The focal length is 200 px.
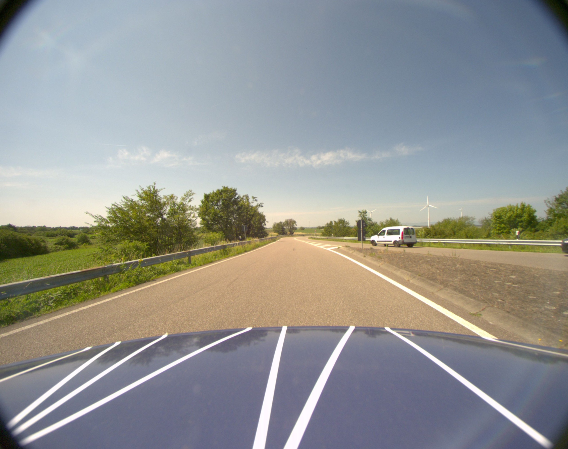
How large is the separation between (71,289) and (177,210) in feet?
42.7

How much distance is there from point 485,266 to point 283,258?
809 centimetres

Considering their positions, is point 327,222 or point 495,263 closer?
point 495,263

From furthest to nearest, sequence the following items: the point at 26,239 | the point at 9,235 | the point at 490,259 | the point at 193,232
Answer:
1. the point at 26,239
2. the point at 9,235
3. the point at 193,232
4. the point at 490,259

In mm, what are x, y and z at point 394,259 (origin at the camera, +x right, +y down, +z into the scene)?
(4619, 1391, 8430)

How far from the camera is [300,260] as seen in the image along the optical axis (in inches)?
406

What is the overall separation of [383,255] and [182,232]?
16081 millimetres

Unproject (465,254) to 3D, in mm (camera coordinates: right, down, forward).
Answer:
(9787, 1515, 10798)

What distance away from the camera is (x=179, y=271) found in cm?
878

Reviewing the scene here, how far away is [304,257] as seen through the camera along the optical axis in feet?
36.7

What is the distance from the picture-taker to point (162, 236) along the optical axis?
47.5 feet

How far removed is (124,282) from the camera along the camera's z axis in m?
6.03

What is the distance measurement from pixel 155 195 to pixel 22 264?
4534 cm

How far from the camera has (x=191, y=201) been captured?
61.5 ft

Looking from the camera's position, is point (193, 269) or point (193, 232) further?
point (193, 232)

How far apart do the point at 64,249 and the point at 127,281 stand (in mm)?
81193

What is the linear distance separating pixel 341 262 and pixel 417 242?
31.5 feet

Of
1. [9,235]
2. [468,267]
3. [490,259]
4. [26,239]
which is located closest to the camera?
[468,267]

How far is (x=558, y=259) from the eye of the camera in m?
8.61

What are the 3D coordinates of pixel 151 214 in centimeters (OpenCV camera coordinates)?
(-1064, -97, 1585)

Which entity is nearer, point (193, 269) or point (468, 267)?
point (468, 267)

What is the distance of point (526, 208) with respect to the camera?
50.3m

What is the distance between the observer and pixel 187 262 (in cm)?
984
